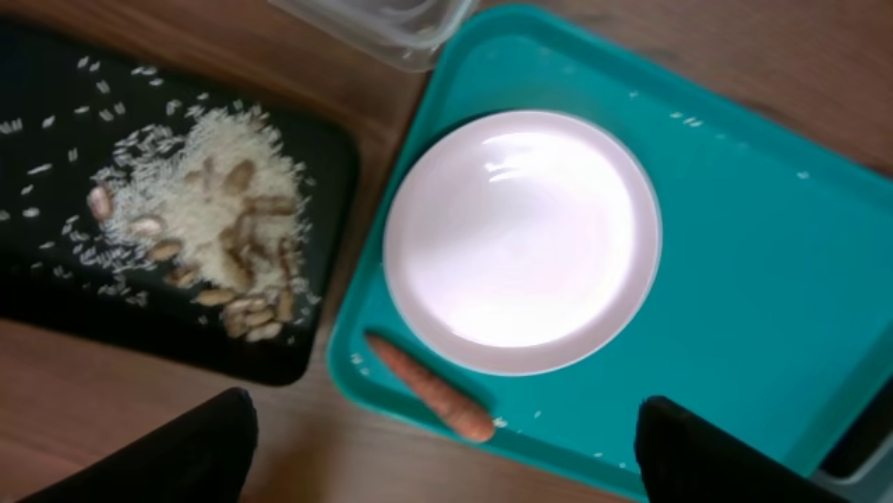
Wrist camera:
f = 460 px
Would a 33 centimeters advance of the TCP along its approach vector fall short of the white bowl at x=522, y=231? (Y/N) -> N.
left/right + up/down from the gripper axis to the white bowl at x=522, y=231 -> It's 5.3 centimeters right and 5.5 centimeters down in the gripper's frame.
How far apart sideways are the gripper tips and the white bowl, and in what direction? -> Just about 5.3 centimeters right.
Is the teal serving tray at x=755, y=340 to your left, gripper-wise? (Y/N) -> N.
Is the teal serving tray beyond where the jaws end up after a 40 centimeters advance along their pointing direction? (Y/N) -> N.
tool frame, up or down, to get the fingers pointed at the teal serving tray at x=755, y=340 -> Move the gripper down.
